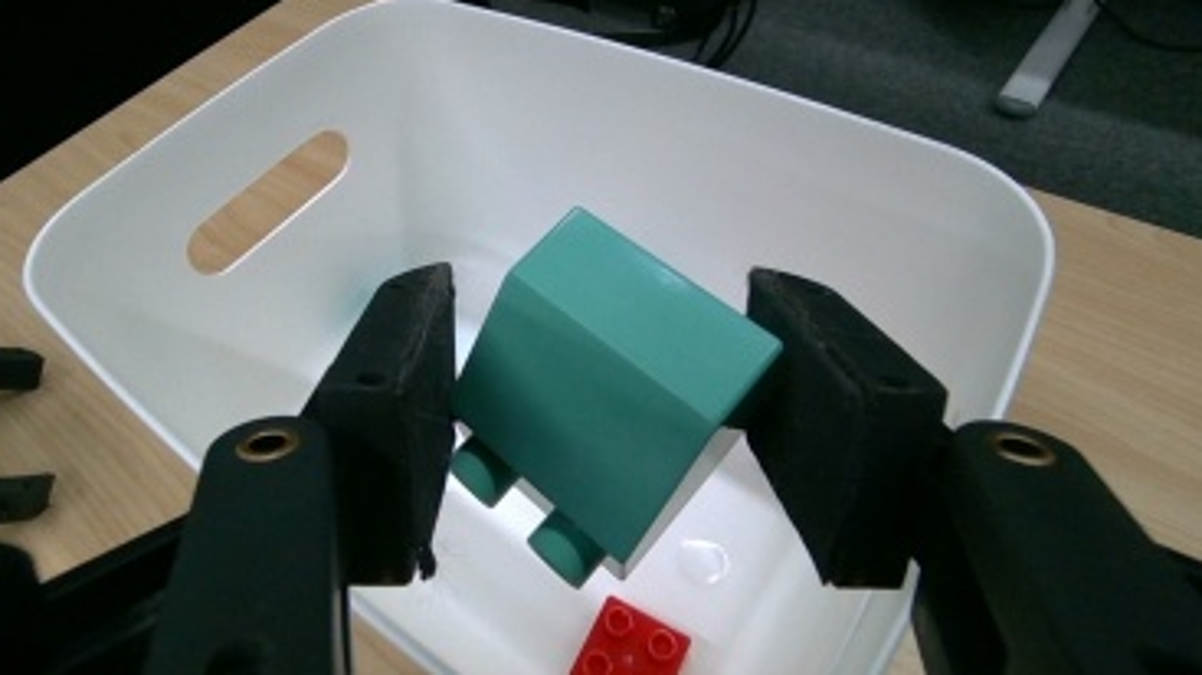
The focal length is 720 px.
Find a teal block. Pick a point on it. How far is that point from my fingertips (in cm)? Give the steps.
Where the fingertips would meet: pixel (598, 342), depth: about 11.2 cm
Teal block: pixel (610, 375), depth: about 8.6 cm
Forward = object depth - fingertip depth = 8.6 - 11.2 = -2.6 cm
Right of the fingertips: about 0.0 cm
Down from the fingertips: about 0.2 cm
Total distance = sqrt(forward^2 + right^2 + down^2) = sqrt((-2.6)^2 + 0.0^2 + 0.2^2) = 2.6 cm
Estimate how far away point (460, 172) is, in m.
0.34
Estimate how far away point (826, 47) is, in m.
1.57
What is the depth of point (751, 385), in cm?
8.4
